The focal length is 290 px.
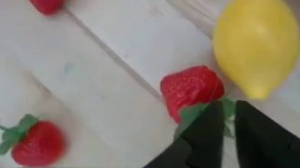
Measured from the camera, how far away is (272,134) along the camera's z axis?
72 millimetres

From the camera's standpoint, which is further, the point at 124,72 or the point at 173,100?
the point at 124,72

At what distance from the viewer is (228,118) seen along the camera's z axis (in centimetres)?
15.5

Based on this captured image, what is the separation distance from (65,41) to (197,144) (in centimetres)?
13.9

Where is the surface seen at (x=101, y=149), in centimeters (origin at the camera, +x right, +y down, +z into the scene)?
(-2.7, 3.8, 17.9)

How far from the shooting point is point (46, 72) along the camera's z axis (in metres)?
0.19

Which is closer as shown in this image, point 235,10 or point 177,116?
point 235,10

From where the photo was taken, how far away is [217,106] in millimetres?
96

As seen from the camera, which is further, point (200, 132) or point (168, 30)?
point (168, 30)

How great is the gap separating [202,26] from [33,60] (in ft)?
0.35

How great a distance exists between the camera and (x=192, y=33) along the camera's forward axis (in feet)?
0.55

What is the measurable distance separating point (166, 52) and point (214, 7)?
0.130ft

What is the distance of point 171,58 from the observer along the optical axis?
171 mm

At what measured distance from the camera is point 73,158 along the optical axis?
183 millimetres

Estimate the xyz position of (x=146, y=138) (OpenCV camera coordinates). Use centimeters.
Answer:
(-0.1, 3.1, 17.3)

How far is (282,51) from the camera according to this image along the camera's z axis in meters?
0.12
